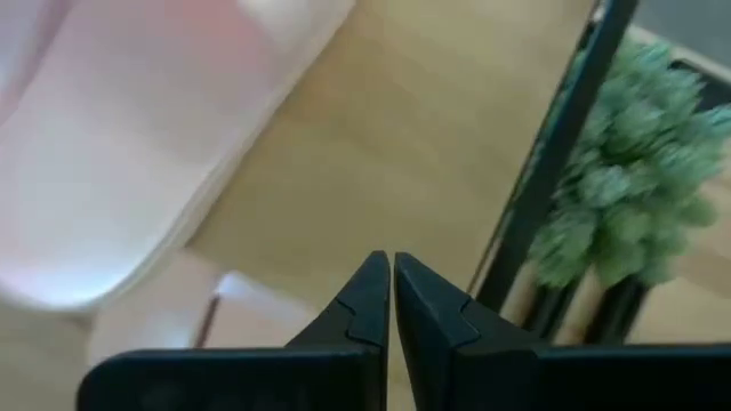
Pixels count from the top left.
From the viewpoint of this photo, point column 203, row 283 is 290 mm away.
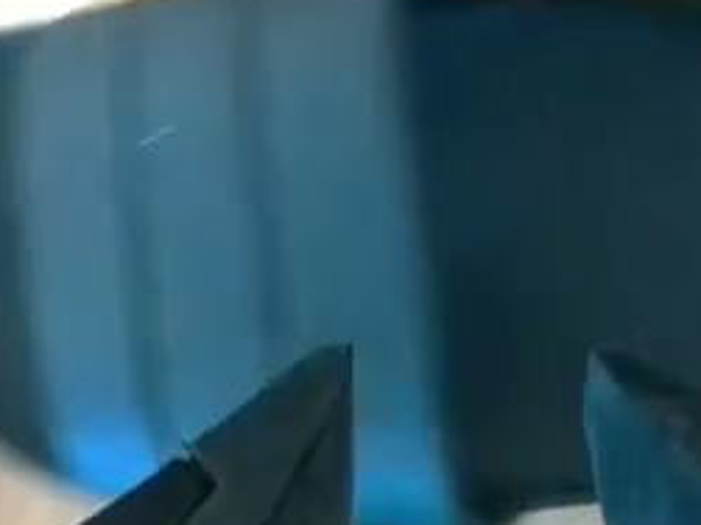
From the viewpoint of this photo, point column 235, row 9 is 136 mm away.
